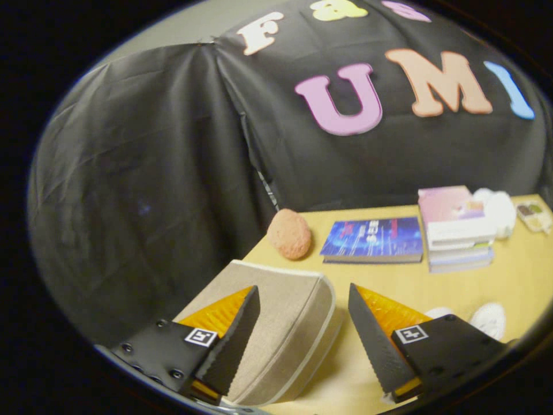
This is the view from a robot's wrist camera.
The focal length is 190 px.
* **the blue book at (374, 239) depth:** 441 mm.
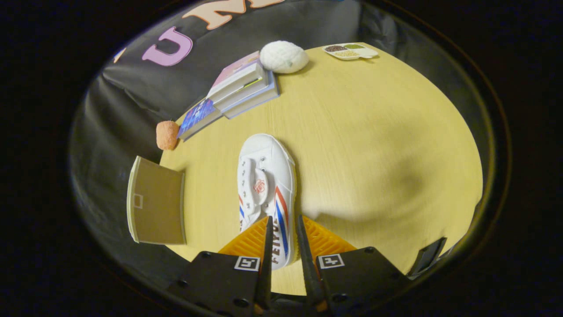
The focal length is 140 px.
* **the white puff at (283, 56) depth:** 275 mm.
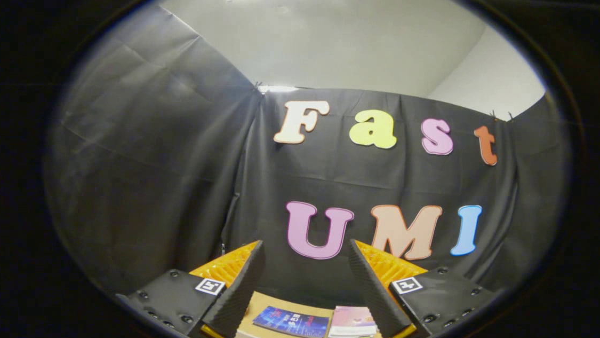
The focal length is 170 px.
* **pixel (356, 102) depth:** 883 mm.
